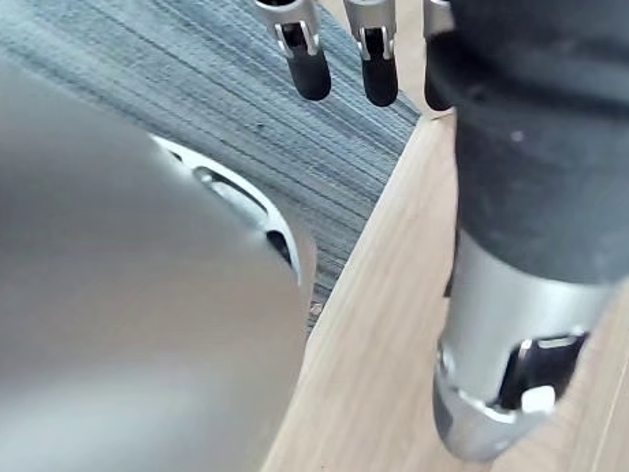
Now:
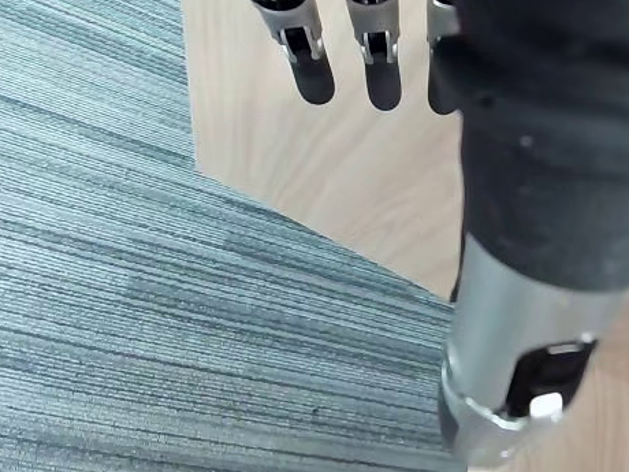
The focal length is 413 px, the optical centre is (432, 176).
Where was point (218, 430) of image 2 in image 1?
[176, 105]
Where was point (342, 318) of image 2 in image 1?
hidden
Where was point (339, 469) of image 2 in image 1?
[269, 174]
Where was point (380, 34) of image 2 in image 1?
on the gripper
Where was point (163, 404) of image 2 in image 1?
[133, 67]
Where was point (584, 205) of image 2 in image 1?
on the gripper
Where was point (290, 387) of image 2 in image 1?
[243, 100]
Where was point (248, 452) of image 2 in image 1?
[198, 131]
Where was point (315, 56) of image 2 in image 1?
on the gripper
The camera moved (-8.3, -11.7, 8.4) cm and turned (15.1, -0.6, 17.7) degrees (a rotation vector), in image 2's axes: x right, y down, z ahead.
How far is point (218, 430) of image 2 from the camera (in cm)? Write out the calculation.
In image 1: (176, 105)
Lens distortion: small
Corrected for the turn = (176, 105) rotated by (-15.1, 0.6, -17.7) degrees = (186, 294)
Parallax in y = 294 − 430 = -136 px
Pixels from centre = 294 − 176 = 118 px
Depth = (focal length × move down − pixels from centre × move ahead) / parallax = (413 × (-11.7) − 118 × 8.4) / (-136) = (-4832.1 − 991.2) / (-136) = -5823.3 / (-136) = 42.8 cm
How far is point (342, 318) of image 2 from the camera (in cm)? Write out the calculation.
In image 1: hidden, so can't triangulate
Depth ≈ 53.1 cm
